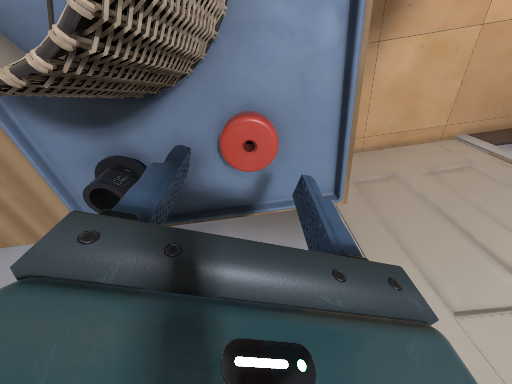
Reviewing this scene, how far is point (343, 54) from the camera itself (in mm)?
182

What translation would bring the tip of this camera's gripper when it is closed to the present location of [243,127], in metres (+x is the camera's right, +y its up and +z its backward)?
(-0.004, 0.045, -0.039)

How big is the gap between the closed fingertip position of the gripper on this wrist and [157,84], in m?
0.101

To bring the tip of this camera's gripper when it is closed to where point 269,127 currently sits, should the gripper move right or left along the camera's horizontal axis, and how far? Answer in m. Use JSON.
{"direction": "right", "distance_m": 0.020}

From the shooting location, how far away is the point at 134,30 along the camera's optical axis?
0.094m

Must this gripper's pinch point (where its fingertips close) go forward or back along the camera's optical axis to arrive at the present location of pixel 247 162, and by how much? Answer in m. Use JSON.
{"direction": "forward", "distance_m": 0.059}

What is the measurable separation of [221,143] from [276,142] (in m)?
0.052

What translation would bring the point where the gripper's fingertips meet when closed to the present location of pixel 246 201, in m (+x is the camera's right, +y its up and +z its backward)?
(-0.005, -0.026, -0.115)

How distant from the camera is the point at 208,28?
0.153 metres

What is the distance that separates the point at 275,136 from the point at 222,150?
0.052 metres

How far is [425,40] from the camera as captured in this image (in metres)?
0.849

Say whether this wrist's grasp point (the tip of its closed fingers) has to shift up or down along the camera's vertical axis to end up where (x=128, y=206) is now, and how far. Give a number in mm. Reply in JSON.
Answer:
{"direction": "down", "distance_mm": 19}

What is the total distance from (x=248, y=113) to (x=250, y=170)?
55 mm

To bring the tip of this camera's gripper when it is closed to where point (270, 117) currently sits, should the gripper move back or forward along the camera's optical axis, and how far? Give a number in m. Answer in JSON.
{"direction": "forward", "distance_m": 0.058}

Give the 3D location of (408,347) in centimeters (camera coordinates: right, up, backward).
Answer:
(3.8, -3.9, -5.2)

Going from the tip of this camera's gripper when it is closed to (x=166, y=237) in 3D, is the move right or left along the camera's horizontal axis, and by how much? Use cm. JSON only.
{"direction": "left", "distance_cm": 1.8}

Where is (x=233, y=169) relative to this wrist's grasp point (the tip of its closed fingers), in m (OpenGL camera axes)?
(-0.018, 0.012, -0.089)

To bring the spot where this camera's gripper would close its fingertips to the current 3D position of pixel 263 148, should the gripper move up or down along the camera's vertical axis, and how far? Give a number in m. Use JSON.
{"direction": "up", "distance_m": 0.028}

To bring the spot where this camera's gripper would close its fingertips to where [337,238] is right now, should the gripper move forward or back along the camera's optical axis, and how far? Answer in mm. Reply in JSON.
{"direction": "back", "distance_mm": 51}

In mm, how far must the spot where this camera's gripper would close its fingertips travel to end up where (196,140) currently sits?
97
